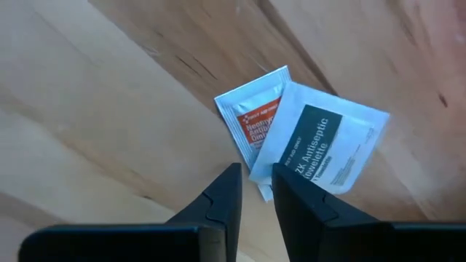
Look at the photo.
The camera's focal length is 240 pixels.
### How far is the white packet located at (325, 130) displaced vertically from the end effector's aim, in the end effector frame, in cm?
up by 1.5

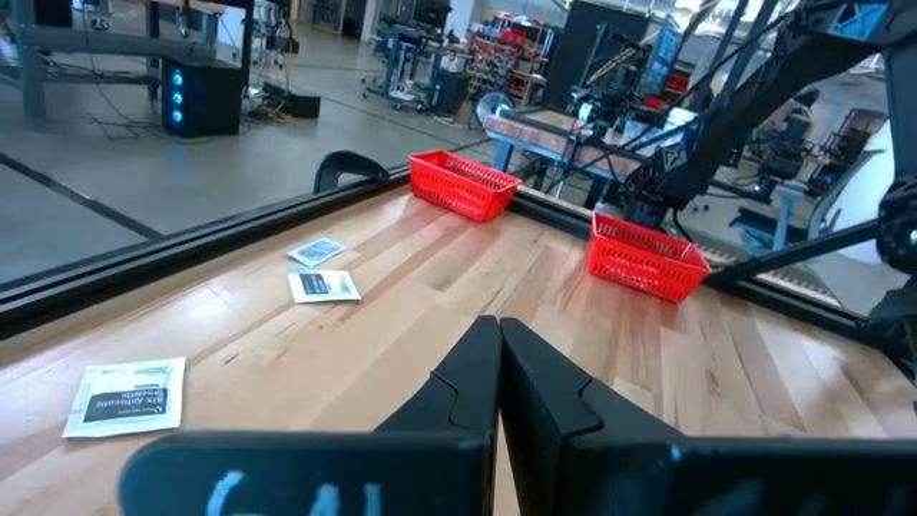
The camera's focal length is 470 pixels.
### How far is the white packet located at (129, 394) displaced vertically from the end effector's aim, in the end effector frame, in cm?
down by 10.4

